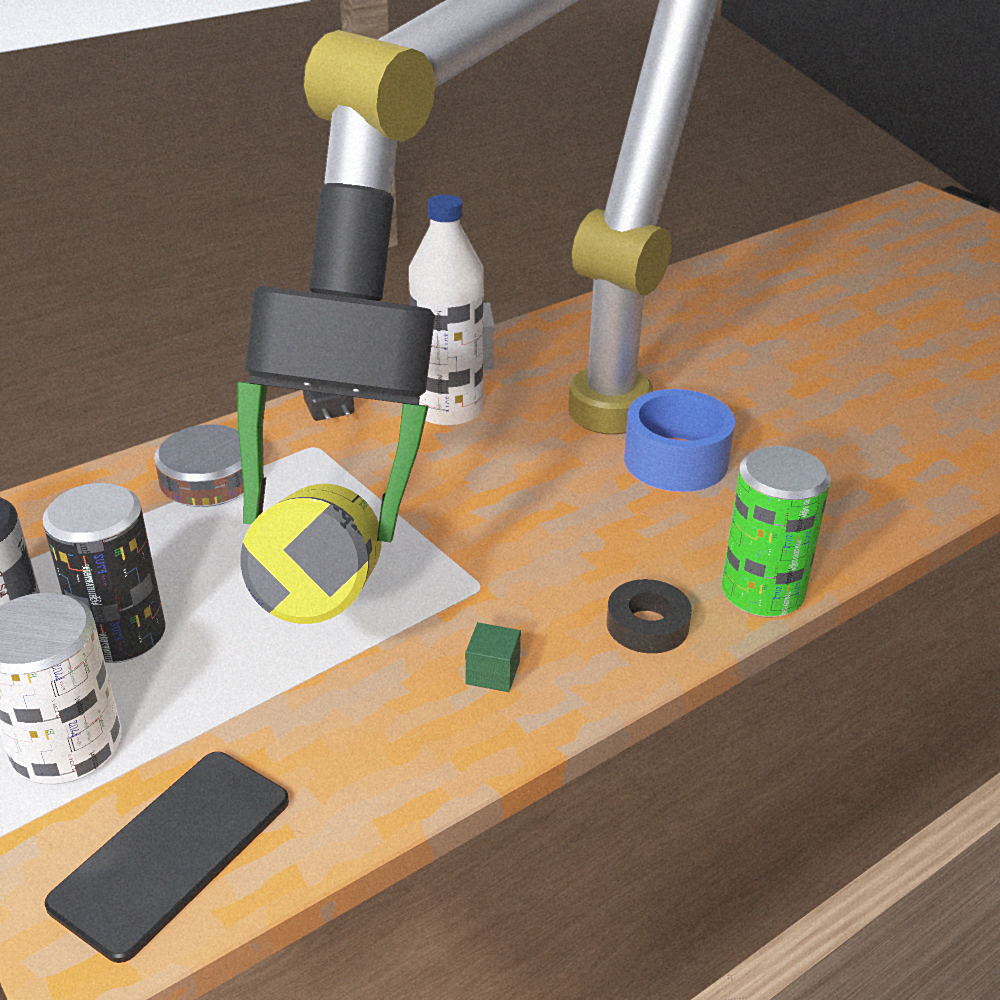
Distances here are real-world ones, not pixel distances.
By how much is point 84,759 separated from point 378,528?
247 mm

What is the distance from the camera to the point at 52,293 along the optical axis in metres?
3.210

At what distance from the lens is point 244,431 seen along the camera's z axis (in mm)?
845

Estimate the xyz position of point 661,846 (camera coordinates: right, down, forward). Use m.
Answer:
(0.241, 0.518, 1.813)

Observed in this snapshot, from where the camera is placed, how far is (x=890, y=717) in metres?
2.028

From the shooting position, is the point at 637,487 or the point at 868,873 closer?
the point at 868,873

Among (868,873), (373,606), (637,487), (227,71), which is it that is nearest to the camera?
(868,873)

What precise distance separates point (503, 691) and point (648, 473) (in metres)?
0.288

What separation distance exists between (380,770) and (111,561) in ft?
0.771

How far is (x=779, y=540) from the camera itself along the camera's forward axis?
2.932ft

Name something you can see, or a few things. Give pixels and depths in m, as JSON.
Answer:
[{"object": "can", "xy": [54, 690], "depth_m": 0.753}]

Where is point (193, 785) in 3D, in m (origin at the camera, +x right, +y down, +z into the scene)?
(-0.201, 0.187, 0.795)

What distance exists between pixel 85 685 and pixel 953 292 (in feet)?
3.484

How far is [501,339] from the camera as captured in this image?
1.292m

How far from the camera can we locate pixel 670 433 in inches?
44.93

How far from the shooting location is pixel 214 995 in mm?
1613

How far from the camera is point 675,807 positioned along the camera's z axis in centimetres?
187.2

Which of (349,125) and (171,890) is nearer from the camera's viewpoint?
(171,890)
